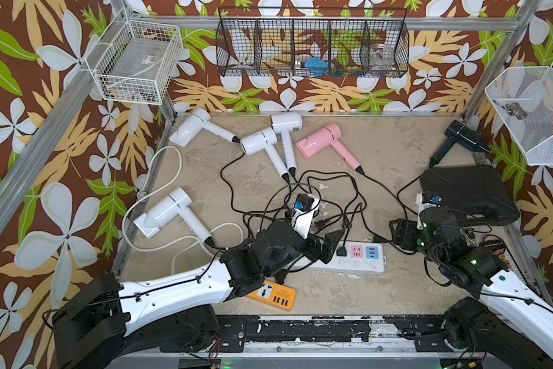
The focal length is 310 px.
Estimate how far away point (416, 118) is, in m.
1.232
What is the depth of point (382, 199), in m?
0.995
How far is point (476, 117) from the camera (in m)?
1.231
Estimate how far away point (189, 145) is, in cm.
111.5
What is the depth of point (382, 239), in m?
0.906
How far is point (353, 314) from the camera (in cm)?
79.8
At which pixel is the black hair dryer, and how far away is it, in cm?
(457, 131), 111.0 cm
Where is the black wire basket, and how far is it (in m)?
(322, 43), 0.988 m
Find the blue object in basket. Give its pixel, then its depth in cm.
(318, 66), 95.7 cm
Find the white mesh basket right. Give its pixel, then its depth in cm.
(552, 117), 83.2 cm
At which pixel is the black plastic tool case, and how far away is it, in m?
(471, 195), 0.942 m
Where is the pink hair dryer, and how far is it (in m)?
(327, 136), 1.094 m
